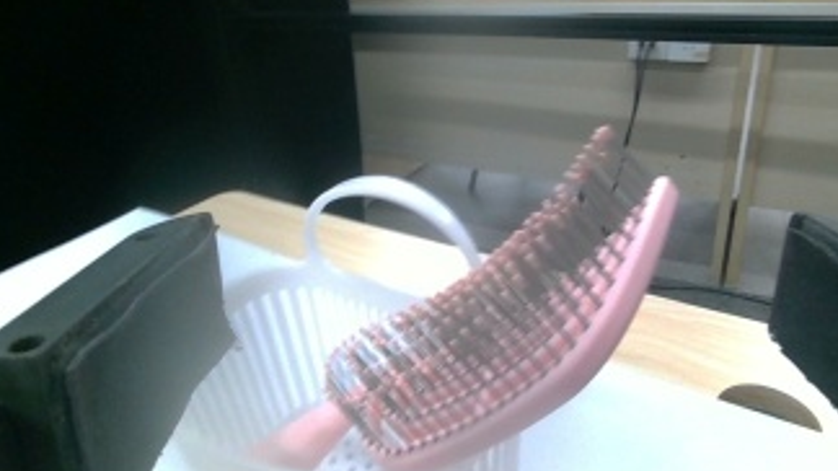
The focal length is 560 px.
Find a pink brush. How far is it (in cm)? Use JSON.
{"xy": [446, 376], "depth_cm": 14.8}
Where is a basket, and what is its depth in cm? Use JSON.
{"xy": [298, 304], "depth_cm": 26.1}
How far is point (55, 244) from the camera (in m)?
1.305
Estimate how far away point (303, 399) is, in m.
0.276
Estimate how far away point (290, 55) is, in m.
1.348
